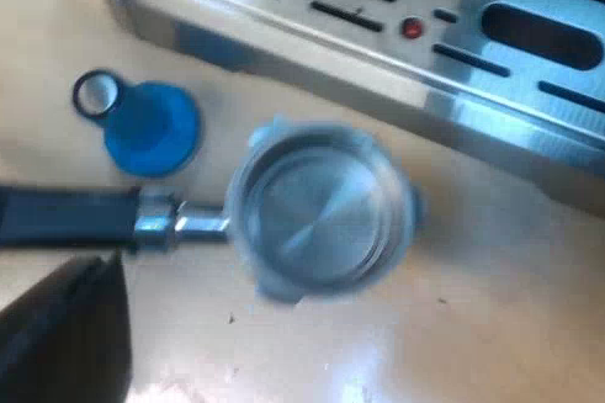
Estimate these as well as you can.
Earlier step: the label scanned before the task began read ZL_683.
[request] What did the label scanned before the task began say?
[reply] The label scanned before the task began read ZL_683.
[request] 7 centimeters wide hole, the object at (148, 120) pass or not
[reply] yes
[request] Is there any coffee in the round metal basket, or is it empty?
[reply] It's empty
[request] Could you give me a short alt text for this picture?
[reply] A metal portafilter with a black handle lies beside a blue round object and a slotted steel drip tray.
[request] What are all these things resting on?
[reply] A pale, shiny countertop
